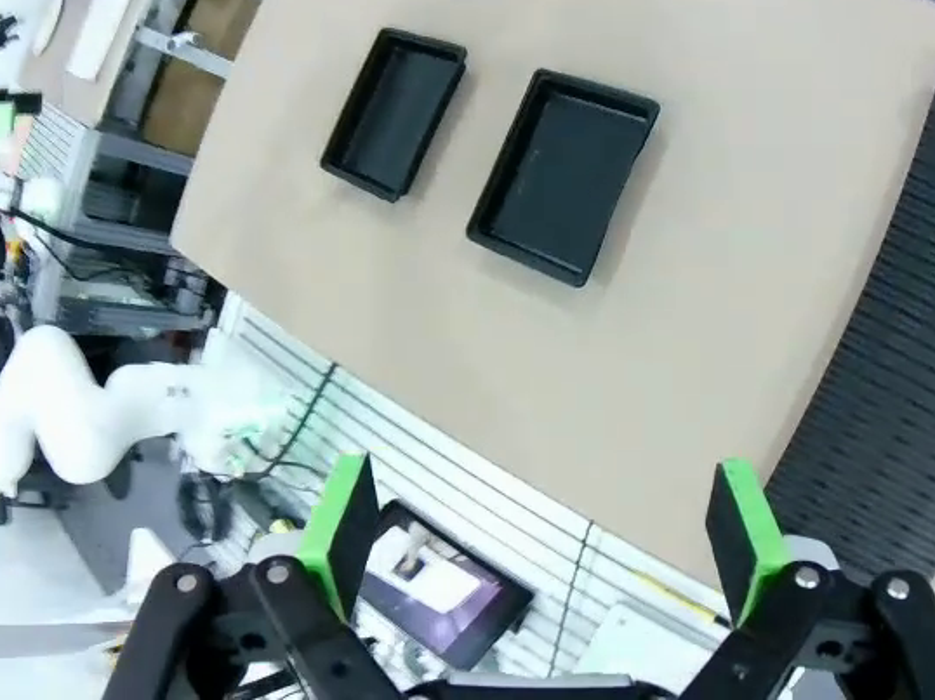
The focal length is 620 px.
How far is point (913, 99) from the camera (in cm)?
47.3
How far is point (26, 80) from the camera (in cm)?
173.4
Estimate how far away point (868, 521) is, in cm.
44.4
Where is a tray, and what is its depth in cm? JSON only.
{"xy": [577, 134], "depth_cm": 60.8}
